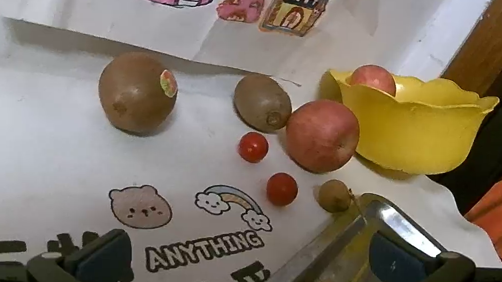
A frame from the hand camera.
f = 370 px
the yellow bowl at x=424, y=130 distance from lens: 365 mm
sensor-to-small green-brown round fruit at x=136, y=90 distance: 236 mm
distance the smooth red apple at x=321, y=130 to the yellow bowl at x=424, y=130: 127 mm
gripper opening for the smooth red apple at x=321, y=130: 70 mm
